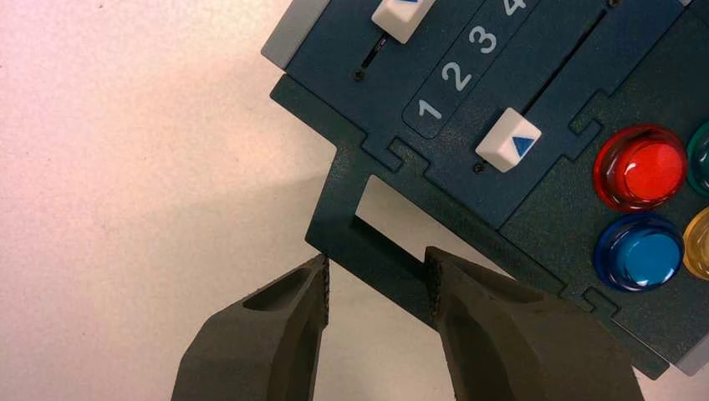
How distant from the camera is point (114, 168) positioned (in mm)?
197

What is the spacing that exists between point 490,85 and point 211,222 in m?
0.160

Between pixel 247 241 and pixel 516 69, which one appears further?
pixel 247 241

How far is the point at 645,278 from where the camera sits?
13.5 centimetres

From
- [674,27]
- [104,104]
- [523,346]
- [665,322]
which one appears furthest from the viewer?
[104,104]

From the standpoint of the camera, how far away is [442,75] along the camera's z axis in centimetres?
12.6

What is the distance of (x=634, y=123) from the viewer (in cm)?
13.0

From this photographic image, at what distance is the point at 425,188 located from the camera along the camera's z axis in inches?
5.33

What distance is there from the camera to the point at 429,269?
0.440 ft

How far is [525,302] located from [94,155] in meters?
0.218

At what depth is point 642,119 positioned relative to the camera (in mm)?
130

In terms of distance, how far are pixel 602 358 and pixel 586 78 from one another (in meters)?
0.100

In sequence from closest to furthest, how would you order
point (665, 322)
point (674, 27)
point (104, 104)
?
point (674, 27)
point (665, 322)
point (104, 104)

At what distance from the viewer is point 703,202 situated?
137 mm

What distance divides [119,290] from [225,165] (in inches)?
3.94

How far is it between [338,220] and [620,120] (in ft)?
0.358

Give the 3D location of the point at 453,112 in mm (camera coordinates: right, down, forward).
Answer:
(36, -32, 129)

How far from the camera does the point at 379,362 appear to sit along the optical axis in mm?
218

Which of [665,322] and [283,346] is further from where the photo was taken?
[665,322]

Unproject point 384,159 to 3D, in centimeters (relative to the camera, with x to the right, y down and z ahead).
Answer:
(1.1, -1.6, 13.2)

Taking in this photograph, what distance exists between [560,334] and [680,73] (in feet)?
0.382

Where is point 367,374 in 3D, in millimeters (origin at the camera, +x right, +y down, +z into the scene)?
(9, 106, 220)
